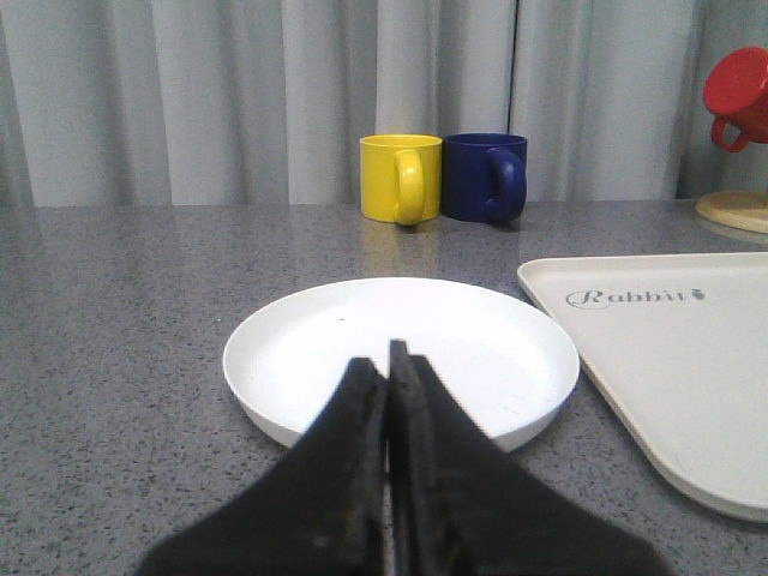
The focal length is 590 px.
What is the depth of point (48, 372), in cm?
32.8
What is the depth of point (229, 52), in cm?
66.1
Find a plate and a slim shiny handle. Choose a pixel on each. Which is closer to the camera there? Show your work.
Plate: pixel (499, 354), depth ≈ 33.8 cm
Slim shiny handle: pixel (409, 209), depth ≈ 56.8 cm
Depths: 33.8 < 56.8
Closer: plate
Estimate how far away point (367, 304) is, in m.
0.397
